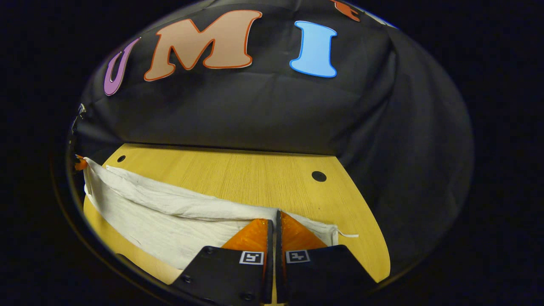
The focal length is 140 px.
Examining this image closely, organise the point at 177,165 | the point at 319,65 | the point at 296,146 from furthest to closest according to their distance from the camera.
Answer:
the point at 296,146
the point at 177,165
the point at 319,65

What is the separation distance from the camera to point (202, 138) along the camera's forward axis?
1.346ft

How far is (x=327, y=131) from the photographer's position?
1.420 ft

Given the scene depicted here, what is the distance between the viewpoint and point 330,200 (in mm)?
341

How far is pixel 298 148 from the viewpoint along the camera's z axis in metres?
0.48

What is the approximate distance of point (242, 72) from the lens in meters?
0.29

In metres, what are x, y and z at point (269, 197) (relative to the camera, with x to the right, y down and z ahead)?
(-0.007, 0.120, 0.336)

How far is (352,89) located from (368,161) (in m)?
0.39

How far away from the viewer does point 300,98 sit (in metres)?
0.35

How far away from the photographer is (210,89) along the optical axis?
30.4 cm

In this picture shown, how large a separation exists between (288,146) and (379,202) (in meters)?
0.56

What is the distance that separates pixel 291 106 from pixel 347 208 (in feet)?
1.21

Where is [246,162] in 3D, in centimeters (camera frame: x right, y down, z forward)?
(-8.4, 2.1, 43.8)

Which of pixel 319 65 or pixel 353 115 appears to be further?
pixel 353 115

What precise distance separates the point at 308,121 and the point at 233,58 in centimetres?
30.6

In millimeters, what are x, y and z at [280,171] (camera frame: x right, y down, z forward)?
(26, 53, 427)

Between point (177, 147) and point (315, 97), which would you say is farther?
point (177, 147)

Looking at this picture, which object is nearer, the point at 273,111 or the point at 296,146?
the point at 273,111

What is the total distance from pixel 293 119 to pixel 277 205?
282mm

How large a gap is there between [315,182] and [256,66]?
414mm

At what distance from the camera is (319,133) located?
1.428ft

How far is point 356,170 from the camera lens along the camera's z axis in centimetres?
57.7

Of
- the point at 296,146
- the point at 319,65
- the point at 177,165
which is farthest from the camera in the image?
the point at 296,146
